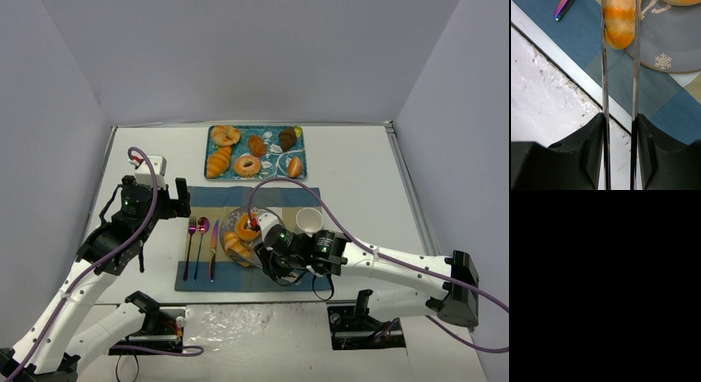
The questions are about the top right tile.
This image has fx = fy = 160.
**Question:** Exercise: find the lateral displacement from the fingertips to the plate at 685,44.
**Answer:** right by 93 millimeters

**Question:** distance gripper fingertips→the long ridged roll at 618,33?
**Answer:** 102 millimeters

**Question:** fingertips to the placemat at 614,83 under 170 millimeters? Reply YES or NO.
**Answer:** YES

